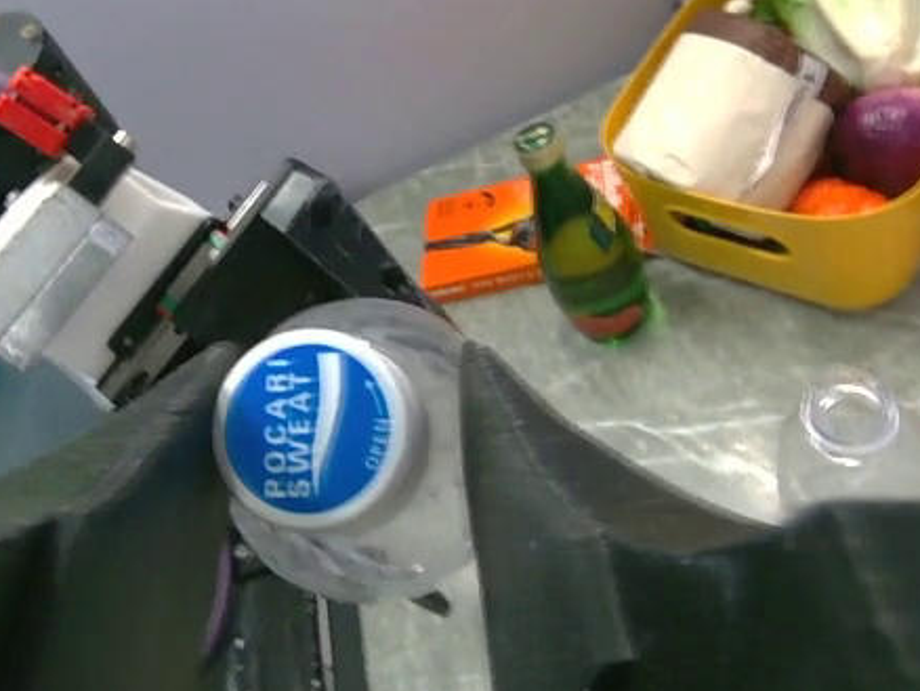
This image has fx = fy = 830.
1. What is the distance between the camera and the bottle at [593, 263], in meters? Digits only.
0.542
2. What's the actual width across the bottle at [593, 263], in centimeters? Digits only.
5.5
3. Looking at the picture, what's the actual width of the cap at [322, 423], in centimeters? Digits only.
3.1
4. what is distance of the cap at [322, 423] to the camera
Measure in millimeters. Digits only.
117
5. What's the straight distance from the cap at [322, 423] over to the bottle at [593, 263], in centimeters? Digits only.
45.1
